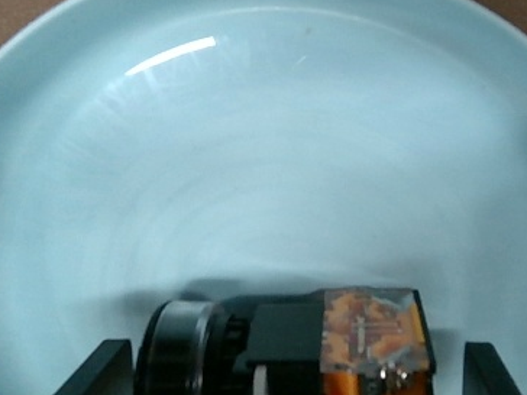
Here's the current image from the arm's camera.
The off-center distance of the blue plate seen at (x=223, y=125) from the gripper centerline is 17 millimetres to the left.
